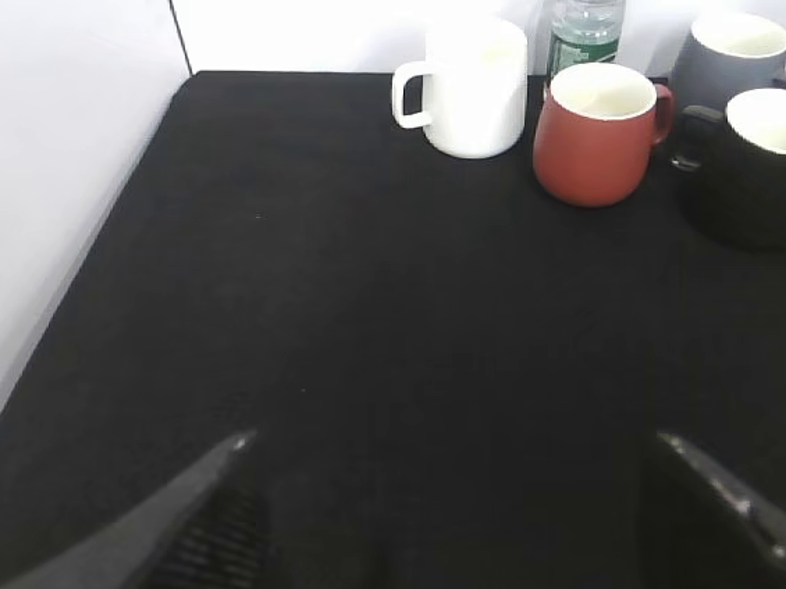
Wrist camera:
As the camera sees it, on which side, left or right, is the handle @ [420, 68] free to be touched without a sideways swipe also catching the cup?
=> Left
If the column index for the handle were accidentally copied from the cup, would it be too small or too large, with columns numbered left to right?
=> Too large
